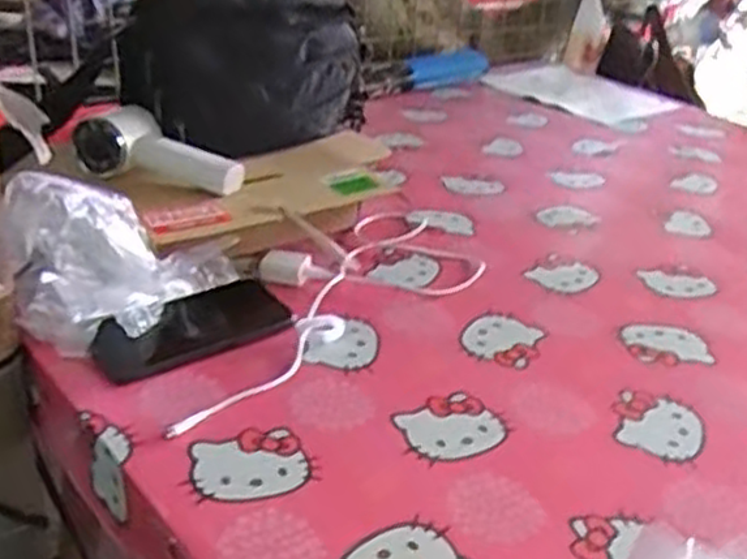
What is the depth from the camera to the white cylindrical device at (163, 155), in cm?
86.1
